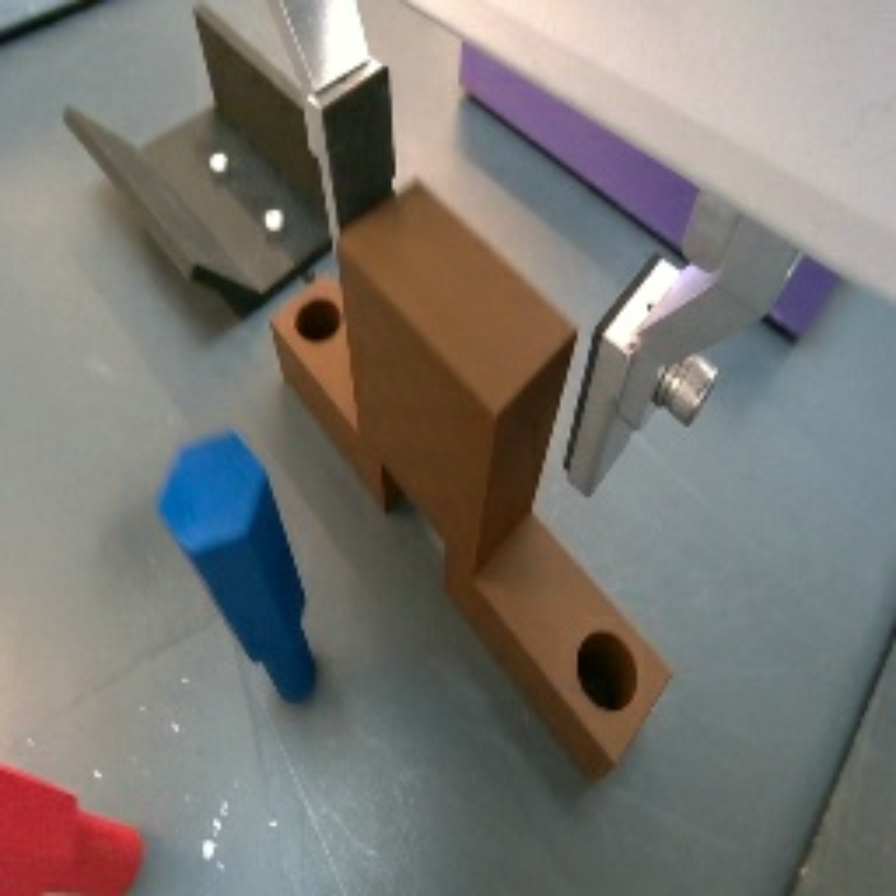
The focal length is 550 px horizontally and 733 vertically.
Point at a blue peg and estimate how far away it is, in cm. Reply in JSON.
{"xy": [246, 561], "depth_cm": 11.7}
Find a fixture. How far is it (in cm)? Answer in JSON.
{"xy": [211, 211], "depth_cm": 28.9}
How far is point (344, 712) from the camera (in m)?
0.192
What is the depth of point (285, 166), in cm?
29.4
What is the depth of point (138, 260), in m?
0.281
